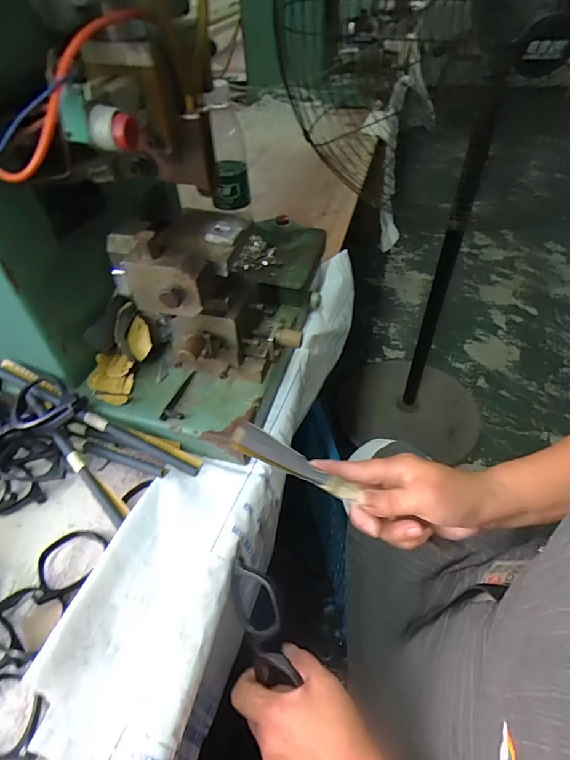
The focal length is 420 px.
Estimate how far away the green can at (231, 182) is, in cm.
68.0
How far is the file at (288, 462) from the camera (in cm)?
32.7
